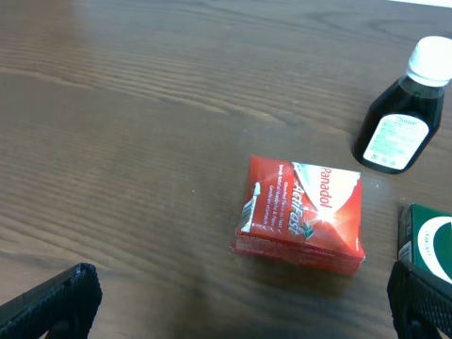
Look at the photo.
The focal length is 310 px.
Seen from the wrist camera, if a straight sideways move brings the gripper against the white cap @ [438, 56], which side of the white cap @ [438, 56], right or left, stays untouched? right
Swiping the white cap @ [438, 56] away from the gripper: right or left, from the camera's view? right
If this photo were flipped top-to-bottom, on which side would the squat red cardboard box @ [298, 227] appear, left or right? right
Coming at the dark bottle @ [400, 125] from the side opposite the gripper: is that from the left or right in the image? right
